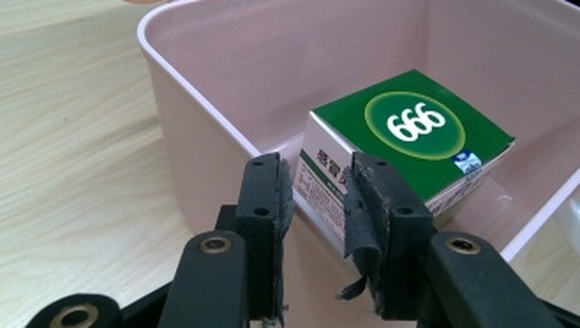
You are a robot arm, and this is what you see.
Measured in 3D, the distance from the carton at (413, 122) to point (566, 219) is 8.7 cm.
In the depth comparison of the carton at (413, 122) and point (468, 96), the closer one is the carton at (413, 122).
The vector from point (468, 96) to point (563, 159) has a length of 7.4 cm.
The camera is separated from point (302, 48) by 23.6 cm.
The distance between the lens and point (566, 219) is 13.7 cm.
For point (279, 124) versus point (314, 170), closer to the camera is point (314, 170).
